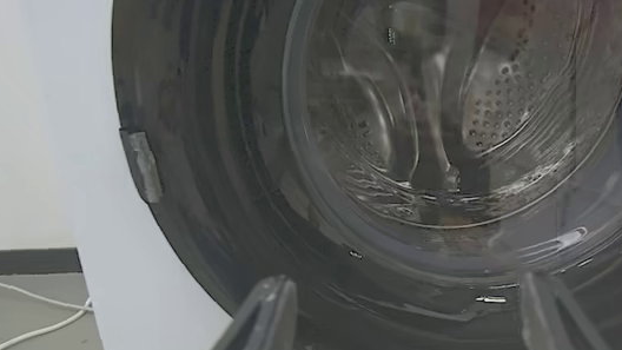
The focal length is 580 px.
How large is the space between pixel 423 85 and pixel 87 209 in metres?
0.262

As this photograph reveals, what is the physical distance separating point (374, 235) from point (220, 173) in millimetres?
134

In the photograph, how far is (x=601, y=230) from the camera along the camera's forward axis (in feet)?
1.455

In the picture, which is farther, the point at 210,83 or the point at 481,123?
the point at 481,123

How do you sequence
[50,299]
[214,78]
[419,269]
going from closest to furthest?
[214,78] → [419,269] → [50,299]

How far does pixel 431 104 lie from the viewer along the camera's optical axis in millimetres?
466

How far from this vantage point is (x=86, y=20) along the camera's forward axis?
1.296ft

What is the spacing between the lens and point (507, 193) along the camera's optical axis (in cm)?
48.8

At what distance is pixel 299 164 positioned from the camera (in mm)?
433

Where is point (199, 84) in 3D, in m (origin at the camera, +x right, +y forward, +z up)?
(-0.066, 0.386, 0.054)

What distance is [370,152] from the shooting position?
470 mm

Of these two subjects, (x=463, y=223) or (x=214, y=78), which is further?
(x=463, y=223)

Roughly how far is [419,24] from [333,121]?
3.79 inches

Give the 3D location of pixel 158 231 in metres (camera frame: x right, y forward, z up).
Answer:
(-0.109, 0.445, -0.042)

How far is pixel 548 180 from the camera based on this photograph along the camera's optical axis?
1.577ft

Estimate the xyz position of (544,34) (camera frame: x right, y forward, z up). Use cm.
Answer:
(17.9, 43.9, 10.9)

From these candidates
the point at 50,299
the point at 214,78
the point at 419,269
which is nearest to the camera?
the point at 214,78

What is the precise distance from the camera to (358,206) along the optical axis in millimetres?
466

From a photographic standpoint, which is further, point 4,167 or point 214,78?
point 4,167

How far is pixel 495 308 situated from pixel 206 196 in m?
0.246

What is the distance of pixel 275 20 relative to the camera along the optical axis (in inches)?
15.37

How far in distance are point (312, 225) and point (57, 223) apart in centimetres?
81.1

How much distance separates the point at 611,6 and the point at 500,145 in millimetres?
135
